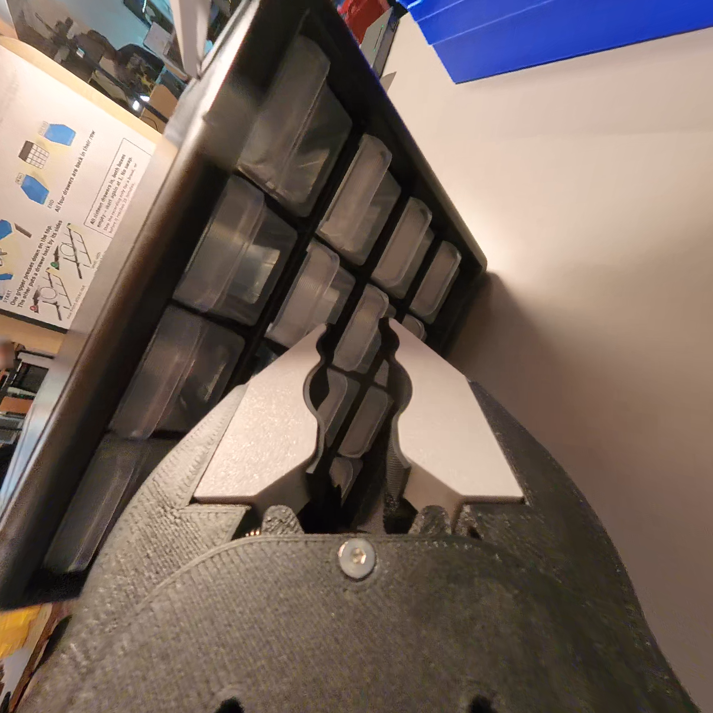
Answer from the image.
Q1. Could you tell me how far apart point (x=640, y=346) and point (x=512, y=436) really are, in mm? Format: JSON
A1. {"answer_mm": 163}

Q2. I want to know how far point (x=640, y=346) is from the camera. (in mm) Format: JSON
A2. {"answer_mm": 176}

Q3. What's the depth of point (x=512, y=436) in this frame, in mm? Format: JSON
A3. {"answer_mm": 77}

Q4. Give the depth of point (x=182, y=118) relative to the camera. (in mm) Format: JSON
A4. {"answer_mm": 138}

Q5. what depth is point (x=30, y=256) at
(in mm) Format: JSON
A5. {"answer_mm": 381}

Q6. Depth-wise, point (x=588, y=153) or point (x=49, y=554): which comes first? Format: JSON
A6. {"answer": "point (x=49, y=554)"}

